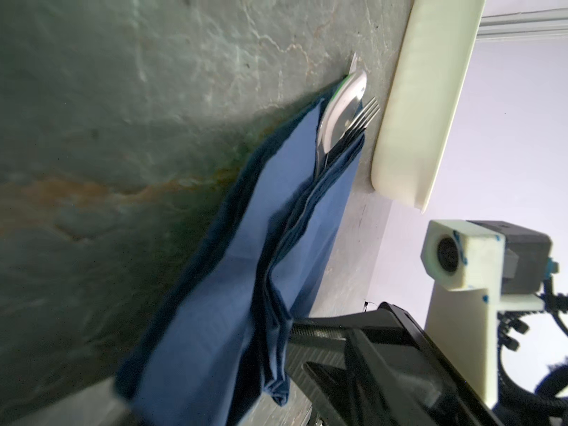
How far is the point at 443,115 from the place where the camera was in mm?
238

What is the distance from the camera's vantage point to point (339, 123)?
0.138 meters

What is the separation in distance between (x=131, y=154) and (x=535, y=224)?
2.604ft

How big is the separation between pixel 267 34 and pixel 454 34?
0.844ft

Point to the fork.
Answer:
(365, 112)

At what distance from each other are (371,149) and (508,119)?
1.801 ft

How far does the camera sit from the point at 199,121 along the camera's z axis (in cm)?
6.9

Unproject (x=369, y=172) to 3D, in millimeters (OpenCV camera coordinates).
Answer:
(100, -45, 284)

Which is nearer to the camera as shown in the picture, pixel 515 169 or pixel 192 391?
pixel 192 391

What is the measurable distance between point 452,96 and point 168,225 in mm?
280

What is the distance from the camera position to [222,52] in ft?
0.231

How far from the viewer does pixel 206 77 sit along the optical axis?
6.8 cm

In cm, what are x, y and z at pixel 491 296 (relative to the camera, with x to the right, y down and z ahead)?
(10.3, 3.9, 12.1)

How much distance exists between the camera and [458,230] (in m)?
0.125

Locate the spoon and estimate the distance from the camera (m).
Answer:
(343, 99), 0.131 m

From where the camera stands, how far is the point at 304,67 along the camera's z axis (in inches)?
4.34

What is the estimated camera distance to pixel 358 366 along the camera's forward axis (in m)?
0.076

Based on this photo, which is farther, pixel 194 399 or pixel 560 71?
pixel 560 71

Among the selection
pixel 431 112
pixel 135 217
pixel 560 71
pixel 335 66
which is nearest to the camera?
pixel 135 217

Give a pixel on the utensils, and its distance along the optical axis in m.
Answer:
[340,122], 0.140 m
